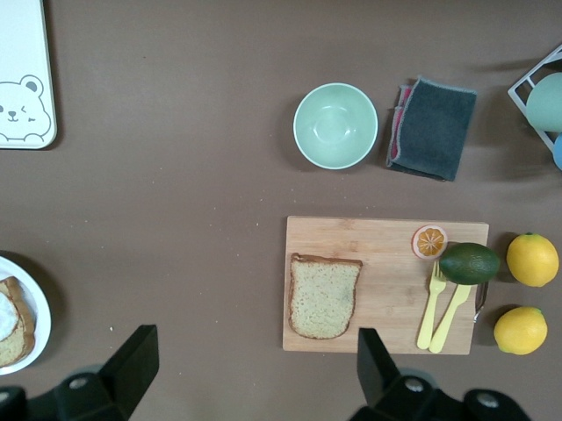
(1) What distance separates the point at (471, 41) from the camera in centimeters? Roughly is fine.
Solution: around 51 cm
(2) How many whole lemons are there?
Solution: There are two whole lemons.
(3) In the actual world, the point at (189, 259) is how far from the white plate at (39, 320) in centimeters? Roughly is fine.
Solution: around 27 cm
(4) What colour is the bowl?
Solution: The bowl is pale mint green.
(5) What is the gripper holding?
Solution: Nothing
